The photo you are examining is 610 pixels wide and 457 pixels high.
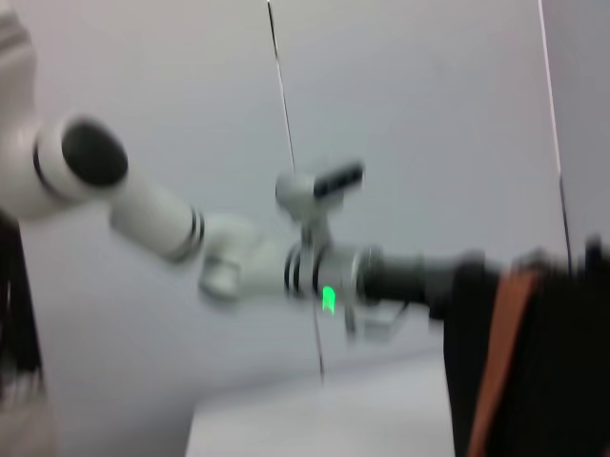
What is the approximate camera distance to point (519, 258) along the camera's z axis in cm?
90.9

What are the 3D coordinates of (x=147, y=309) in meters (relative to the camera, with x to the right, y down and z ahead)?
(-0.240, 0.117, 0.846)

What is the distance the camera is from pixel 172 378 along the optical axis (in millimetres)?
851

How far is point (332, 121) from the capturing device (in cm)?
86.4

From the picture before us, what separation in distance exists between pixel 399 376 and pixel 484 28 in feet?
1.791

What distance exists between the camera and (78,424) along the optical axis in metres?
0.836

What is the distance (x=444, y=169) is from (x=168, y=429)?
567mm

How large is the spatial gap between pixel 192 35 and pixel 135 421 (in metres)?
0.563

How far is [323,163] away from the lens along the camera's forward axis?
86.5 centimetres

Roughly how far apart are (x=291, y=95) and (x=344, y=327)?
35.9cm

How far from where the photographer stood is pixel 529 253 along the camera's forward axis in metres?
0.911

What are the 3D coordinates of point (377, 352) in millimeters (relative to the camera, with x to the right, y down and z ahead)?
(102, 189, 888)

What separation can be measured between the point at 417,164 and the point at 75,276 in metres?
0.530

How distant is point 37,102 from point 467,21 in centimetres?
63.6

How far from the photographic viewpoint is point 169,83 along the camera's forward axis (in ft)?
2.726

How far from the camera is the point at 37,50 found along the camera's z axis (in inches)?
31.74

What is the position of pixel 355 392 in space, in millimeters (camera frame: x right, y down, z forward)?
(65, 239, 849)

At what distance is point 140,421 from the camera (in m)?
0.846
